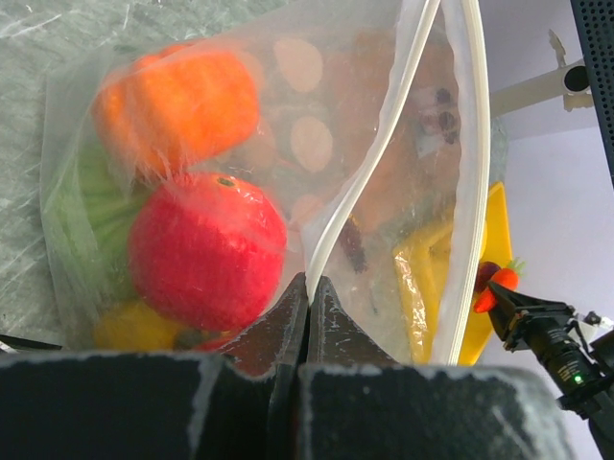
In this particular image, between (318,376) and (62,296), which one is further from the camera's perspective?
(62,296)

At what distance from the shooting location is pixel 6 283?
10.21 inches

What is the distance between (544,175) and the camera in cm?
95.7

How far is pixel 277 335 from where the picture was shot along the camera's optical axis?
8.8 cm

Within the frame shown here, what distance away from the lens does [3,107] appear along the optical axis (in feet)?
0.854

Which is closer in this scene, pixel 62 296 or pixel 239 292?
pixel 239 292

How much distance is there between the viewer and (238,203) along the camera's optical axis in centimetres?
15.0

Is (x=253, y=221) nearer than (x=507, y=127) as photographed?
Yes

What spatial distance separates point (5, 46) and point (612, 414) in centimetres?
67.9

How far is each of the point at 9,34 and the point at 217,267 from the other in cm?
23.5

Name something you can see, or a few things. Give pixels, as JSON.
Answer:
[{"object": "zip-top bag", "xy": [369, 221]}]

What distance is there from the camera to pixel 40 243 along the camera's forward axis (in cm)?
27.3

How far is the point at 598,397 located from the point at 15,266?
61.5cm

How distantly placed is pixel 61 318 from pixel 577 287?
89.9 centimetres

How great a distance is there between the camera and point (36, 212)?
0.271 m

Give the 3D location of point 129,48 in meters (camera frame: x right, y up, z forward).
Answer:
(-0.133, 0.136, 0.317)

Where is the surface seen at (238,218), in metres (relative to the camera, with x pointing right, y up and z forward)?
(-0.024, 0.004, 0.147)

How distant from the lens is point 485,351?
0.886 meters
